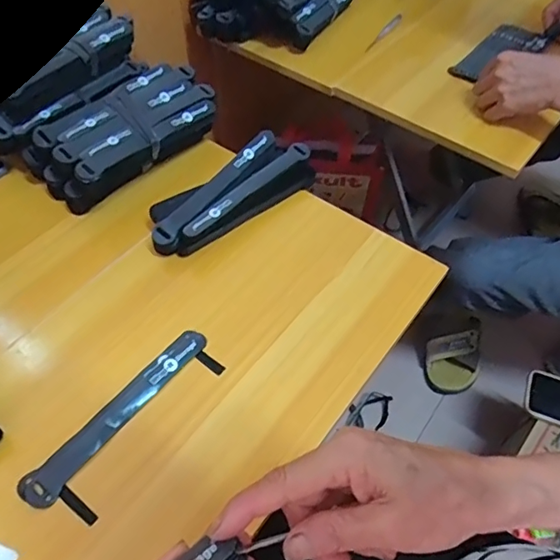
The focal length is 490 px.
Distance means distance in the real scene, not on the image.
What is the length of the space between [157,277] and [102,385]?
0.129m

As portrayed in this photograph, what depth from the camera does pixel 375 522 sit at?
238 millimetres

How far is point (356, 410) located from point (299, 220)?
1.712ft

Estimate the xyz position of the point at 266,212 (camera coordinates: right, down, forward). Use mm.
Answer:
(-16, -80, 588)

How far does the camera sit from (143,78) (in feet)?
2.066

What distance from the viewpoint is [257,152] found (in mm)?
596

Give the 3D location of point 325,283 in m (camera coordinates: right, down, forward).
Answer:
(0.048, 0.004, 0.523)

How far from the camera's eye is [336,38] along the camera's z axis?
0.986 meters

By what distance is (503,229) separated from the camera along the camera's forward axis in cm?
128.8

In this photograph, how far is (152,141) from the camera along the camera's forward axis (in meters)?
0.585

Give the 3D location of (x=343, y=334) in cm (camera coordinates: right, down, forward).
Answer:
(6.4, 5.5, 49.5)

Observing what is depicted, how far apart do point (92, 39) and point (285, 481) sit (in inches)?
24.13

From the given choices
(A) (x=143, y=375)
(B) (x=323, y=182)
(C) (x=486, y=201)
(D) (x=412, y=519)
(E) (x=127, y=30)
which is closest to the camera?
(D) (x=412, y=519)

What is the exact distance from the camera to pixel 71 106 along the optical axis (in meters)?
0.625

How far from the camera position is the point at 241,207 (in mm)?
573

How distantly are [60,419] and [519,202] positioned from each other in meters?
1.118

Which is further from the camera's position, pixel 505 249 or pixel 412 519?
pixel 505 249

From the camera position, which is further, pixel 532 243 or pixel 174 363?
pixel 532 243

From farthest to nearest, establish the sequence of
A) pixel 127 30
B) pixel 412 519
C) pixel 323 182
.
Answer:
1. pixel 323 182
2. pixel 127 30
3. pixel 412 519

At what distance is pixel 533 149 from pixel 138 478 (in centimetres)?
67.3

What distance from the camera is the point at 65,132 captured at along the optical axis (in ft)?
1.875

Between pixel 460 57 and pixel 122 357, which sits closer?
pixel 122 357

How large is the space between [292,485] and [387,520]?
1.89 inches
